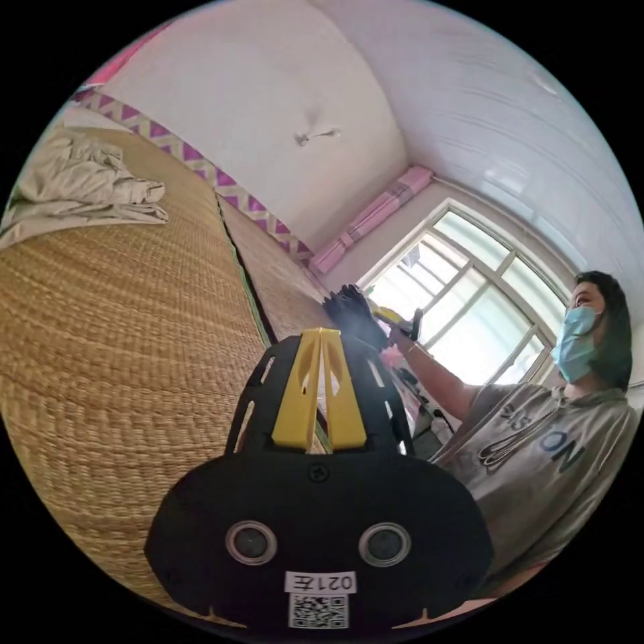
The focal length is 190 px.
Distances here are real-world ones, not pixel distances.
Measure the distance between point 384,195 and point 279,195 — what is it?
1434mm

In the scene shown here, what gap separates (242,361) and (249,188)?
6.980ft

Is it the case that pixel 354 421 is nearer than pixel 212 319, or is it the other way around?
pixel 354 421

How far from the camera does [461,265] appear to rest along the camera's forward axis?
76.84 inches

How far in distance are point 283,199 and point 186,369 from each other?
232.1 cm

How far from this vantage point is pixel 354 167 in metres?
1.882

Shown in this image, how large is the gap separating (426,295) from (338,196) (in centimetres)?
171.4

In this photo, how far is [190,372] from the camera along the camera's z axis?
192 millimetres

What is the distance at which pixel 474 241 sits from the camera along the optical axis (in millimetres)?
1852

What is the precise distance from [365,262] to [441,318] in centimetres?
118.4

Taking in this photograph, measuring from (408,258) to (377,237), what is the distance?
51.2 centimetres

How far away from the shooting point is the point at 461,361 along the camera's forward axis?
175.2cm

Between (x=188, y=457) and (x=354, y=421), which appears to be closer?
(x=354, y=421)

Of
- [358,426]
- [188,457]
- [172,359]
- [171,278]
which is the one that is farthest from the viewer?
[171,278]

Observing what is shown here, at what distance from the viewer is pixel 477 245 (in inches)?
72.09

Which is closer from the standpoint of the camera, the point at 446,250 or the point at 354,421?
the point at 354,421

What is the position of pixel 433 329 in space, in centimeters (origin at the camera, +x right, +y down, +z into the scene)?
(123.9, 1.5, 198.4)

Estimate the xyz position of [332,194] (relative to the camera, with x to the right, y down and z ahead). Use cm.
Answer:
(8.6, -172.7, 208.9)

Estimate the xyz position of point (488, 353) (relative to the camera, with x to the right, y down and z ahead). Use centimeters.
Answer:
(180.3, 27.6, 163.0)

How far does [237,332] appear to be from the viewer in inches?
12.91

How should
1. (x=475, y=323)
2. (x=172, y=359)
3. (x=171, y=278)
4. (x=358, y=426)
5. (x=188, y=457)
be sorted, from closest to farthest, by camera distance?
(x=358, y=426) → (x=188, y=457) → (x=172, y=359) → (x=171, y=278) → (x=475, y=323)

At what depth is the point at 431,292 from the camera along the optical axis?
2092 millimetres

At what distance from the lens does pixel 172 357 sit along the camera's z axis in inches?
7.15
